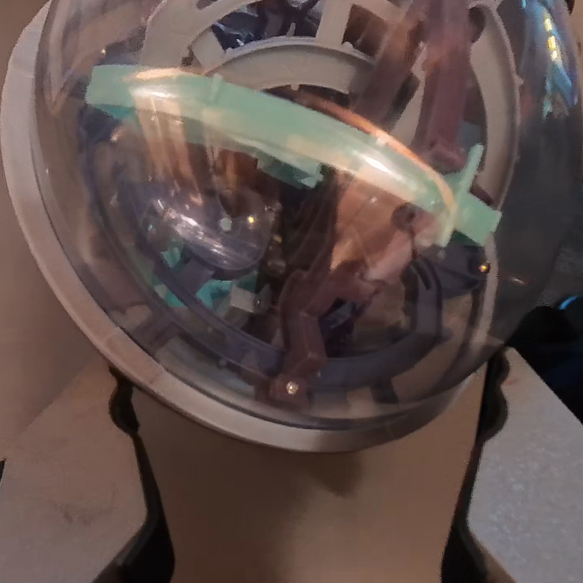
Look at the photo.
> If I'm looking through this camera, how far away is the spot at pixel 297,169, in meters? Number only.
0.088
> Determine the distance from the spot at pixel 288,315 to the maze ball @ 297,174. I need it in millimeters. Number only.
27
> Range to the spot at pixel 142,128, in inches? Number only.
3.5
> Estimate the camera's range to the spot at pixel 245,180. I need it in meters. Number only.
0.088
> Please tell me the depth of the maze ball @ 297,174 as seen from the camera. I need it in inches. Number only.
3.5
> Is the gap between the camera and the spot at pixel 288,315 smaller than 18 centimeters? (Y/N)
Y
